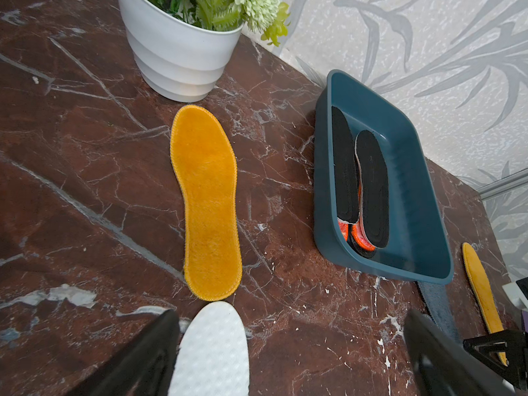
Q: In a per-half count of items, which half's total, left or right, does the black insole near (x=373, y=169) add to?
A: Right.
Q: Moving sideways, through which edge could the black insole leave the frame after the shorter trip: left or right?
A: Right.
